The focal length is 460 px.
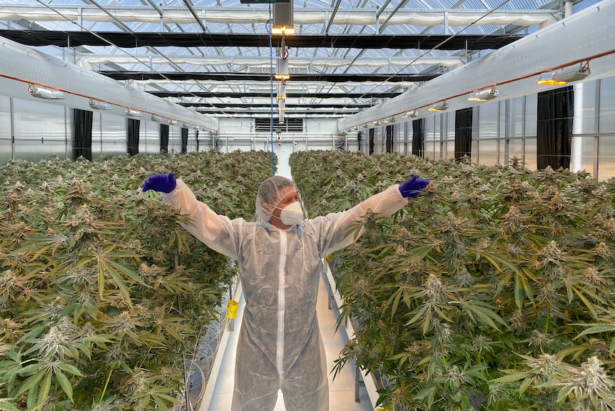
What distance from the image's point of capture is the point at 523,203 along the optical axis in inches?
78.2

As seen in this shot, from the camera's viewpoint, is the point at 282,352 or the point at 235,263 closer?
the point at 282,352

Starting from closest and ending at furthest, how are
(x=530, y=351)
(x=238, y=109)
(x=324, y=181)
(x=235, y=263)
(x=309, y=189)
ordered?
(x=530, y=351), (x=235, y=263), (x=324, y=181), (x=309, y=189), (x=238, y=109)

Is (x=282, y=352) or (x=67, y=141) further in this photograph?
(x=67, y=141)

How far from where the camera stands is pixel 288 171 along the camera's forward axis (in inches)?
1181

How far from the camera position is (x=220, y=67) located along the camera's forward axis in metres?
16.6

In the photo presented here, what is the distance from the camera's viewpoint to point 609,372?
1170mm

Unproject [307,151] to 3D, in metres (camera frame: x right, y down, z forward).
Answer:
(0.01, -1.75, 15.09)

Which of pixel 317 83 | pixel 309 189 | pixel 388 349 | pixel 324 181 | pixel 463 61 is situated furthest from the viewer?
pixel 317 83

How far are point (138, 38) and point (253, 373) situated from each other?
827 centimetres

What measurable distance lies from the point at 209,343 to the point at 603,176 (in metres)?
7.27

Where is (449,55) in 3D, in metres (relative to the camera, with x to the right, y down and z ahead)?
(4.28, -4.53, 13.98)

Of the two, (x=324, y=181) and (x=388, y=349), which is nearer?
(x=388, y=349)

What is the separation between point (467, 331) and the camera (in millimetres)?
1506

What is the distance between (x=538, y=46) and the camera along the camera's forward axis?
763cm

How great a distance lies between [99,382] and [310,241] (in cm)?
109

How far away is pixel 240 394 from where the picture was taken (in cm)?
221

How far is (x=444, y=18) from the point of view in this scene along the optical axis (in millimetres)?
8773

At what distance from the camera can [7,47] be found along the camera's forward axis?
8.08m

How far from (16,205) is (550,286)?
2314mm

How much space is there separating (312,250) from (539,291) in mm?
1014

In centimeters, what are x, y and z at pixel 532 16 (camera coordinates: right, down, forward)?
(421, -352, 866)

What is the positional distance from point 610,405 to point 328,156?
24.2 feet
